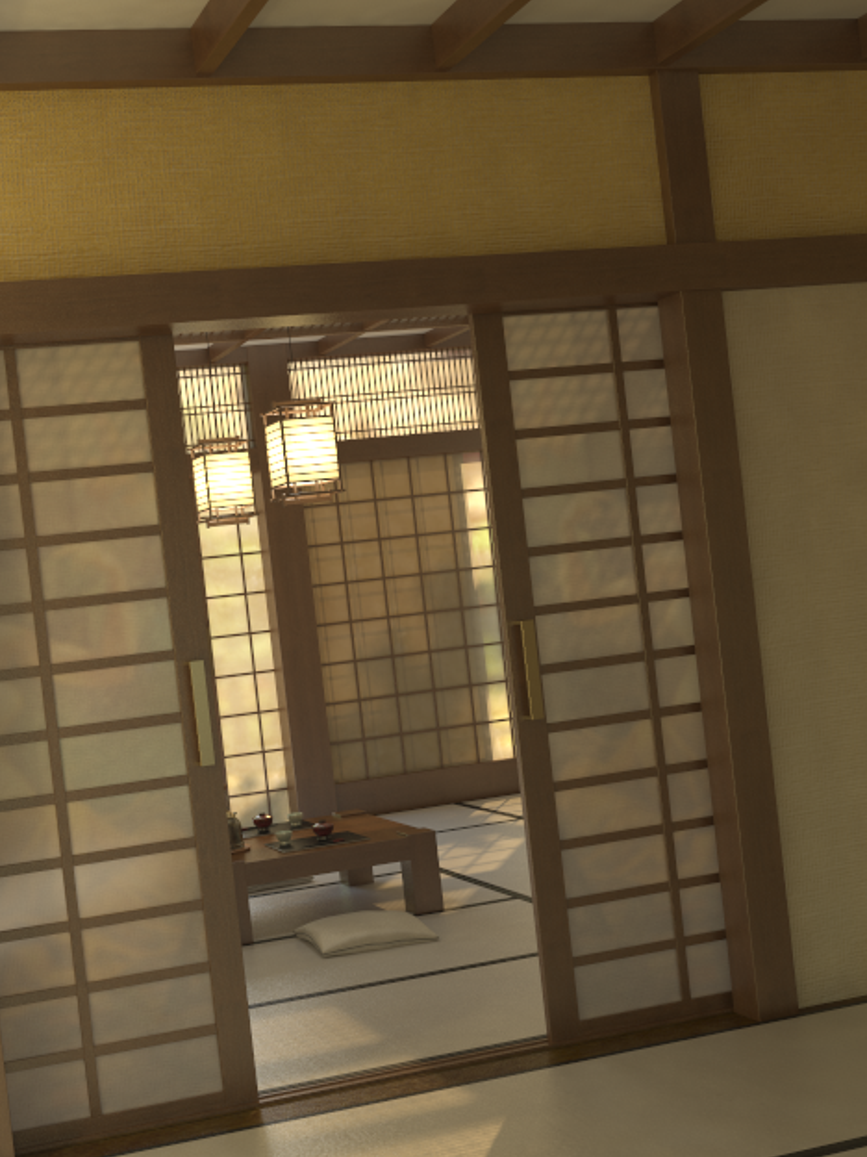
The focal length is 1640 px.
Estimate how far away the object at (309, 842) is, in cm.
724.4
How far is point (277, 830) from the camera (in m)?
7.777
